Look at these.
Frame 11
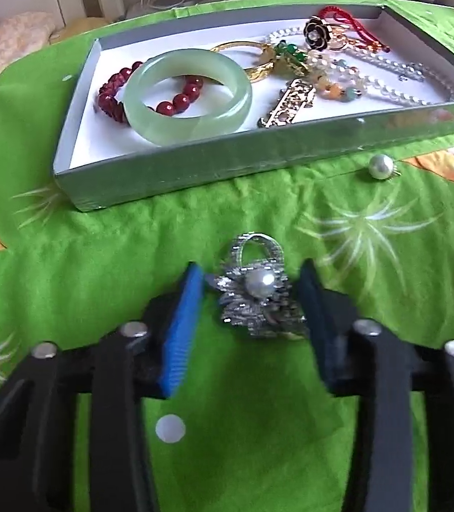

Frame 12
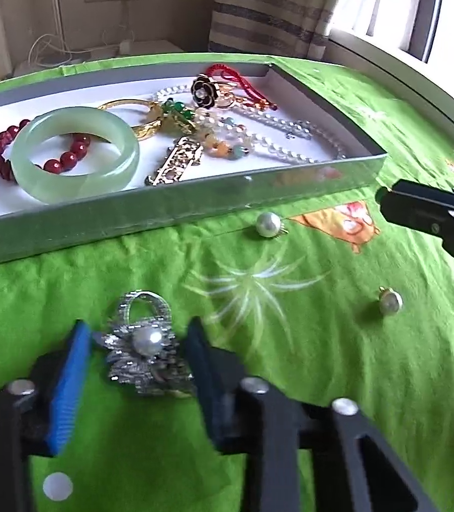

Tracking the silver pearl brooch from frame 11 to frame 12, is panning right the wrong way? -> yes
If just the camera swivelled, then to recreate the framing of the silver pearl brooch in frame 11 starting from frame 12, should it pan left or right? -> left
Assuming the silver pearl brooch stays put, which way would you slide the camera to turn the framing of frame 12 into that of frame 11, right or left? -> left
